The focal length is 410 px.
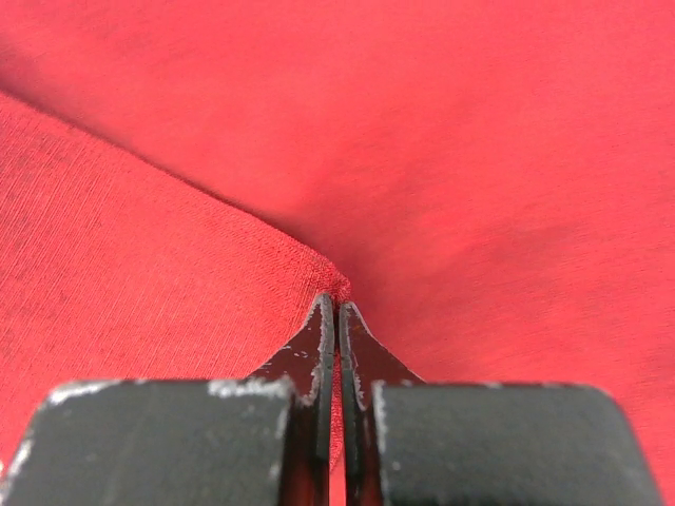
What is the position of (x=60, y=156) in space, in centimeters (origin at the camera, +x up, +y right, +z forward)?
(4.4, -12.3, 17.9)

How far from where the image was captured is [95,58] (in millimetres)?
183

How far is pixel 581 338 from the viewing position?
17.7 centimetres

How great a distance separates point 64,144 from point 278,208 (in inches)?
3.87

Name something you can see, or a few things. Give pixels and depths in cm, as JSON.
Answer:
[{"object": "napkin", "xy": [475, 158], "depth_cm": 17.9}]

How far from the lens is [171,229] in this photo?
0.590 ft

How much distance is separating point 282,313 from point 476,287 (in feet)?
0.275

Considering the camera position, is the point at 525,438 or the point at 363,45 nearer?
the point at 525,438

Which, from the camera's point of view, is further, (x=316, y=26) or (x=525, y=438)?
(x=316, y=26)

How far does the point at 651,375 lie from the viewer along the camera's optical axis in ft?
0.579

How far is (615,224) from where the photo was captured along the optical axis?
0.178 meters

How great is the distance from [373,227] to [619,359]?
0.397ft

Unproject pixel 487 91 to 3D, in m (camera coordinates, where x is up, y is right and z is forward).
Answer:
(0.073, 0.064, 0.180)

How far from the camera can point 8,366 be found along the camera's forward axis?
0.550 ft

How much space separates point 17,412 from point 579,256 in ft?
0.803

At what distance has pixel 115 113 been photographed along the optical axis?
0.182m

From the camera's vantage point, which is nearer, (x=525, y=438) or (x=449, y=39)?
(x=525, y=438)

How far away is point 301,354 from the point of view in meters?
0.094
